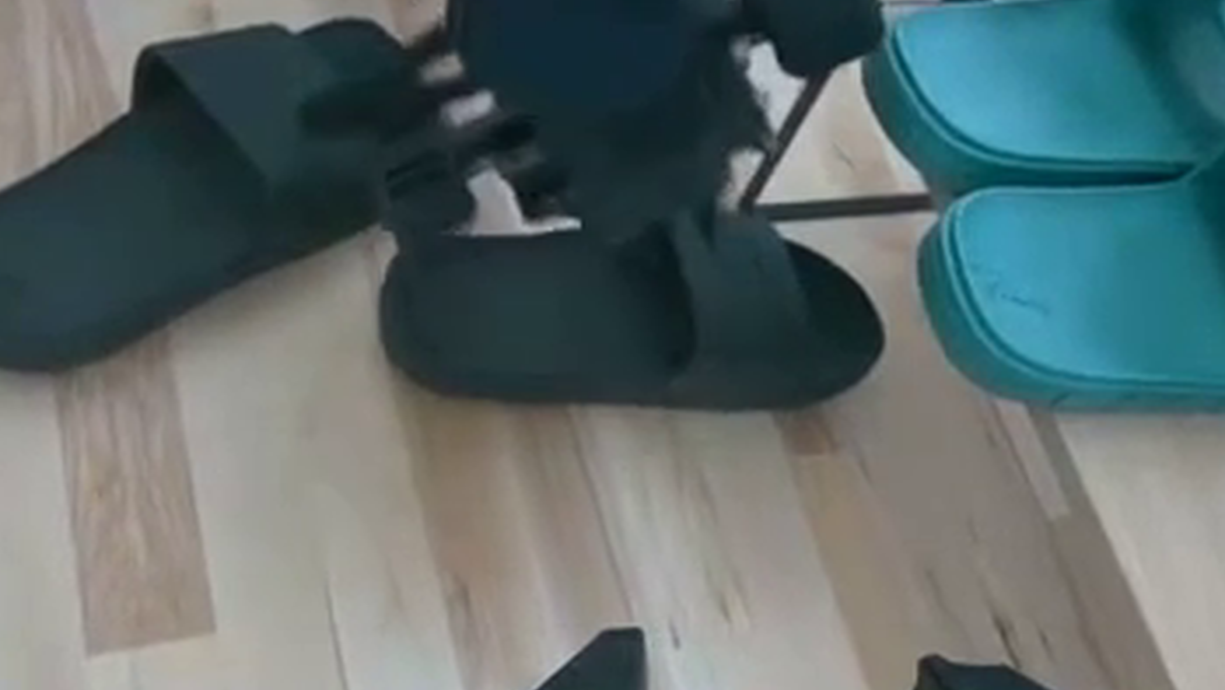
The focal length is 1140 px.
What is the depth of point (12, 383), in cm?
45.8
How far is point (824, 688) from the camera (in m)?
0.51
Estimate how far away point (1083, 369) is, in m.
0.39
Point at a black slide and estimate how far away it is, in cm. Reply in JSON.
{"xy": [201, 190], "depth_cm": 48.3}
